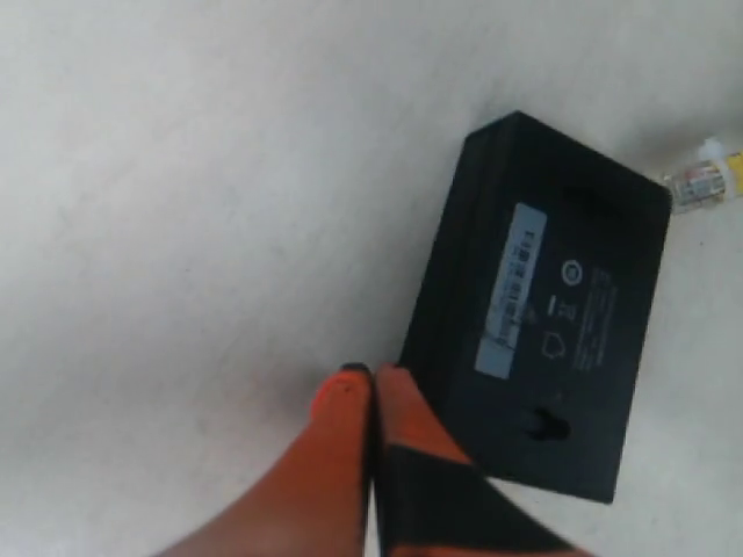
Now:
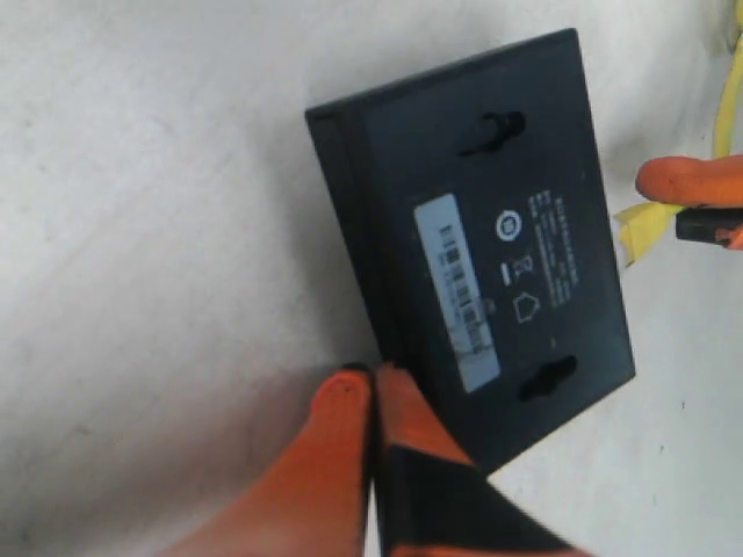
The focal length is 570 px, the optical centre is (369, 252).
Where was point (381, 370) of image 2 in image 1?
on the gripper
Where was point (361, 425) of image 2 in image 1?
on the gripper
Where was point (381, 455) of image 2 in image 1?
on the gripper
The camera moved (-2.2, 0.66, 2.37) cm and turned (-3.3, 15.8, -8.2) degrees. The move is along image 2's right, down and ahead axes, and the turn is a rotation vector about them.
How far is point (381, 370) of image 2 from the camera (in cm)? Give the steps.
Same point in image 1: it moves with the camera, so can't triangulate
Estimated depth ≈ 11.1 cm
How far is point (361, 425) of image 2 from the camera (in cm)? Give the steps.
Same point in image 1: it moves with the camera, so can't triangulate
Estimated depth ≈ 9.1 cm
